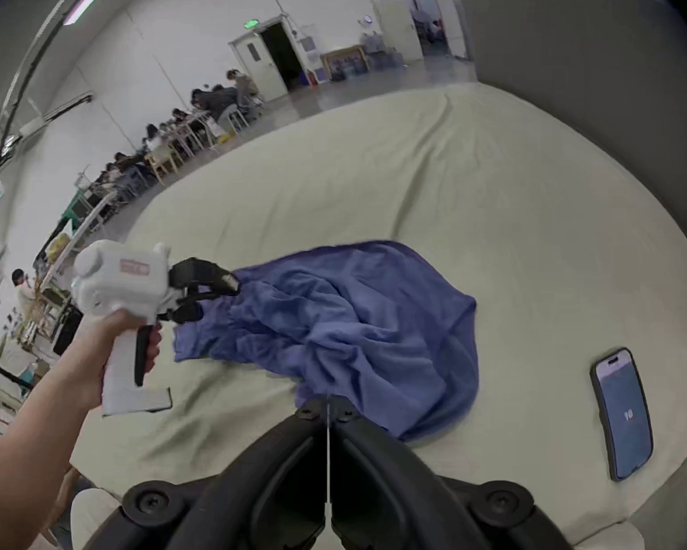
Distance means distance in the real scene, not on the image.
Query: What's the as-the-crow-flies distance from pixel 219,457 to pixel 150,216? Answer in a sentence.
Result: The vector from pixel 219,457 to pixel 150,216 has a length of 126 cm.
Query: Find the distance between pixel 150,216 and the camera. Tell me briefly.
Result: Pixel 150,216 has a depth from the camera of 103 cm.
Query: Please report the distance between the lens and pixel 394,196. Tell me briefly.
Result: Pixel 394,196 lies at roughly 47 cm from the camera.
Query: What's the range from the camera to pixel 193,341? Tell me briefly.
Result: Measured from the camera, pixel 193,341 is 39 cm away.
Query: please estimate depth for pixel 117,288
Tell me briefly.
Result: The distance from the camera to pixel 117,288 is 20 cm.
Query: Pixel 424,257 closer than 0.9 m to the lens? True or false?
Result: True
